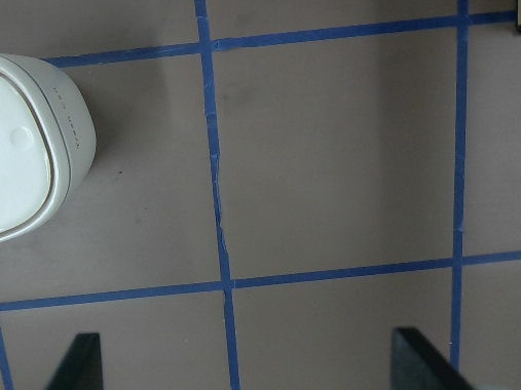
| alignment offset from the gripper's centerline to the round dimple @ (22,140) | left by 13.6 centimetres and up by 6.3 centimetres |
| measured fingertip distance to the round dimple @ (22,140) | 22.0 centimetres |
